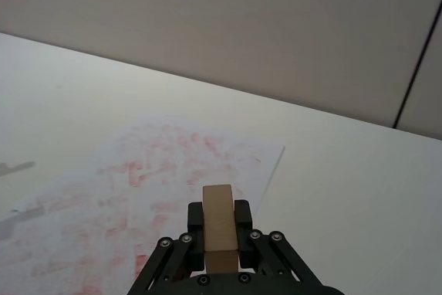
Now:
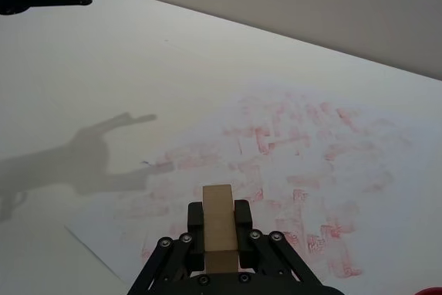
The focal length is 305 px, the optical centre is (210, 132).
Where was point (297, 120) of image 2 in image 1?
[168, 152]
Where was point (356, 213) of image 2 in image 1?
hidden
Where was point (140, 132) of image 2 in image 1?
[14, 181]
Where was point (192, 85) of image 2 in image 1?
[75, 128]
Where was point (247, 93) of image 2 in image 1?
[127, 131]
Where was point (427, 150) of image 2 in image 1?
[272, 165]
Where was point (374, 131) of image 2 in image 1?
[233, 154]
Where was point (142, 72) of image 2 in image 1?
[26, 120]
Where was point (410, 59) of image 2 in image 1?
[269, 88]
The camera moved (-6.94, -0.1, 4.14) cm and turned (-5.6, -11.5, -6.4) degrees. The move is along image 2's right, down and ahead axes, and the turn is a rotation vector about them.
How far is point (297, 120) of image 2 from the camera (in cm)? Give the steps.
Same point in image 1: (168, 152)
Lens distortion: small
With the camera's turn undone = (168, 152) rotated by (5.6, 11.5, 6.4) degrees = (229, 121)
Parallax in x = 229 − 297 = -68 px
Pixels from centre = 229 − 210 = 19 px
Depth = (focal length × move right − pixels from centre × move ahead) / parallax = (305 × (-6.94) − 19 × 4.14) / (-68) = (-2116.7 − 78.66) / (-68) = -2195.36 / (-68) = 32.3 cm
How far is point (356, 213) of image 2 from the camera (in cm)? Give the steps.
Same point in image 1: hidden, so can't triangulate
Depth by eye ≈ 23.5 cm
